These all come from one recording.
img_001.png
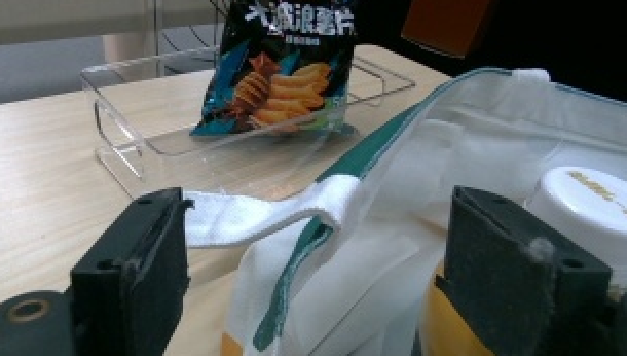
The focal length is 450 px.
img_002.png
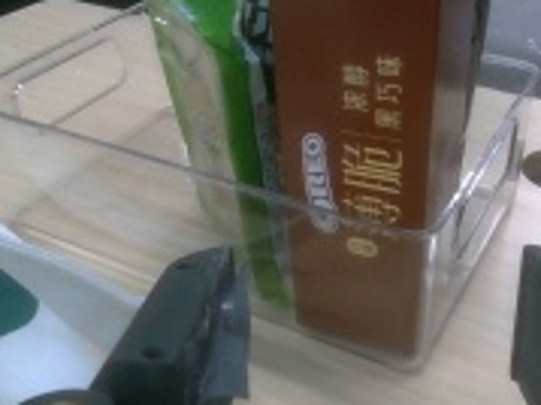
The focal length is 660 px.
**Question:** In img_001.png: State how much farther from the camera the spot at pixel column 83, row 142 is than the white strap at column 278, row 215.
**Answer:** 24.4cm

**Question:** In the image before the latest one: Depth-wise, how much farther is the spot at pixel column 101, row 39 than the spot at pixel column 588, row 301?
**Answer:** 215.5cm

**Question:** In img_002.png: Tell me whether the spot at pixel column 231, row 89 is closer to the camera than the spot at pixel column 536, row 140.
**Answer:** yes

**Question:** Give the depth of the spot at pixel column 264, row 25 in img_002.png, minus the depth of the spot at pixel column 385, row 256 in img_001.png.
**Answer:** -8.7cm

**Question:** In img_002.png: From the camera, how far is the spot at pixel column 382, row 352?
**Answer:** 27.5cm

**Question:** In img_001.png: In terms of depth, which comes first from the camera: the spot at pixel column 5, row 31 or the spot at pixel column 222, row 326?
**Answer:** the spot at pixel column 222, row 326

